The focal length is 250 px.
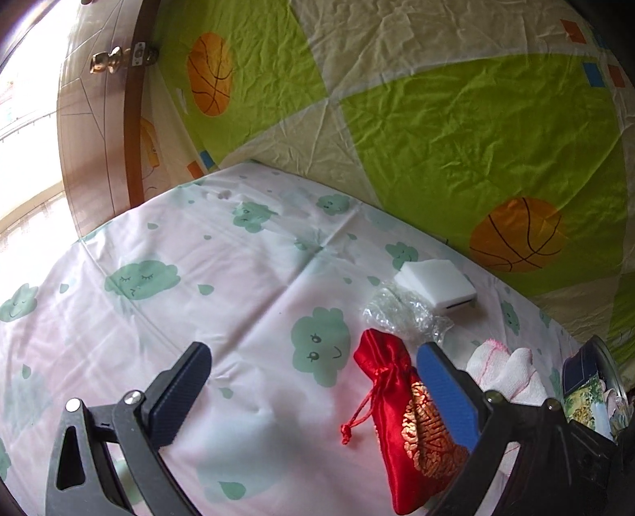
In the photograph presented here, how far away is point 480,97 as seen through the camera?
19.3 centimetres

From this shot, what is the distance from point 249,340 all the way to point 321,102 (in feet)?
0.966

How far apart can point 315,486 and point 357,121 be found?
35.4 cm

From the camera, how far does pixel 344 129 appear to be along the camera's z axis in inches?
11.49

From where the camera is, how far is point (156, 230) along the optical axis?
0.209m

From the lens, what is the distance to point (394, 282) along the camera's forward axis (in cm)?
24.6

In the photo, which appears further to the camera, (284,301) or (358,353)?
(284,301)

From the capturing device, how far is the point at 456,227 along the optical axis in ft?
1.006

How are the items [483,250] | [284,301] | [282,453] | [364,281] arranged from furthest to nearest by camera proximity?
1. [483,250]
2. [364,281]
3. [284,301]
4. [282,453]

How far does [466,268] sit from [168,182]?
25.68 inches

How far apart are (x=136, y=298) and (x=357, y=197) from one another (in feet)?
1.020

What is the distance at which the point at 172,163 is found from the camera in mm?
480

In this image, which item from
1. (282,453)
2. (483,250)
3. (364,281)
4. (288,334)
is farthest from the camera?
(483,250)

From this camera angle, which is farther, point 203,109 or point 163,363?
point 203,109

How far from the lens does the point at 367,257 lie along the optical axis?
26.8 cm

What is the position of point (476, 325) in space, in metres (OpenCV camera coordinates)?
(0.179, 0.073, 0.229)

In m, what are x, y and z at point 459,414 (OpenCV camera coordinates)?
(0.050, 0.053, 0.063)

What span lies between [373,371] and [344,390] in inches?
0.89

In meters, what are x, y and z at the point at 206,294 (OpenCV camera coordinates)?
(-0.084, 0.027, 0.173)

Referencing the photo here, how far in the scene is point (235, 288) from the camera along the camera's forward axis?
18.6cm

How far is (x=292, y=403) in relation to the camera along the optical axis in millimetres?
128

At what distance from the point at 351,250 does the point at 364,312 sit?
90mm
